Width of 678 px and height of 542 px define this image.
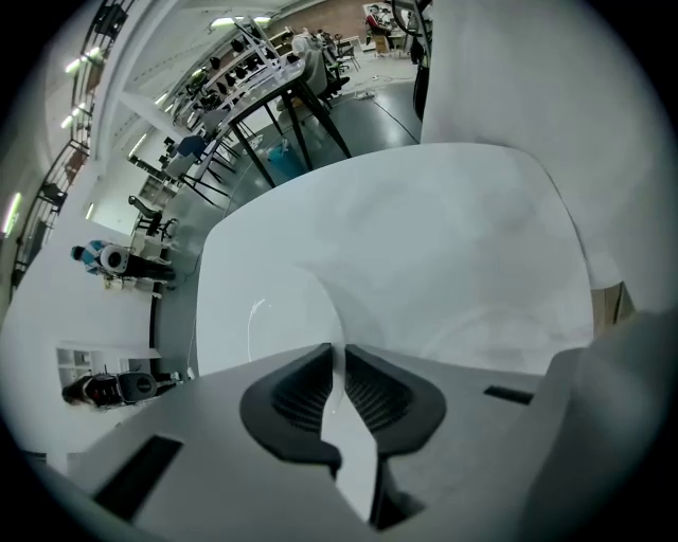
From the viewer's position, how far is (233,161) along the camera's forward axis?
2.155 m

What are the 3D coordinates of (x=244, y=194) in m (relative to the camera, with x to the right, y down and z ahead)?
(-1.157, -0.926, 1.713)

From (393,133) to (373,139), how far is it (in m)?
0.196

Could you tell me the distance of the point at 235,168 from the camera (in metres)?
2.028

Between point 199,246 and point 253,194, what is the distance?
3.536 ft

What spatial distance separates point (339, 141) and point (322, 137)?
2.370ft

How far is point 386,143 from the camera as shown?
117.3 cm

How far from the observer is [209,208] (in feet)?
6.505

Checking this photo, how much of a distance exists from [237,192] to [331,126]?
153.4 cm

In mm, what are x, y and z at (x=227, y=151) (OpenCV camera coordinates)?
(-2109, -2239, 2289)

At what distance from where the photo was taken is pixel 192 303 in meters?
1.548

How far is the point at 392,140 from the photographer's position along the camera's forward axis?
1.161m

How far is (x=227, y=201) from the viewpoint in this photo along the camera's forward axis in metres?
1.818

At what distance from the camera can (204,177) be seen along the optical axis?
2428 millimetres

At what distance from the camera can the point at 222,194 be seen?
6.153ft

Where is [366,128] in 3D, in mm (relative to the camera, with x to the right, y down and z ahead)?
(280, -1417, 1299)
